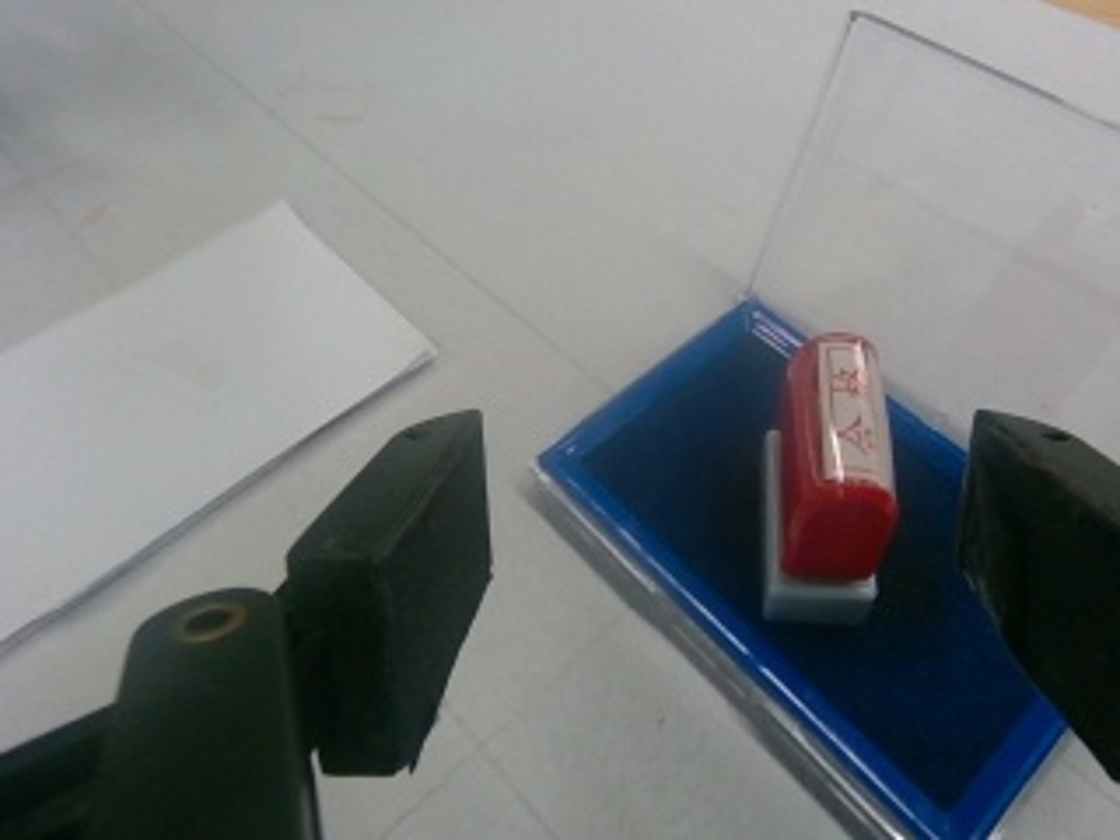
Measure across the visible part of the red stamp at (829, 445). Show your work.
Real span ≈ 6.4 cm
Edge pixels: (829, 334), (829, 621)
Span in pixels = 621 − 334 = 287 px
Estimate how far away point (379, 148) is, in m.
0.308
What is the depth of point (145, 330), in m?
0.254
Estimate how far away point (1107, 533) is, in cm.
7.5
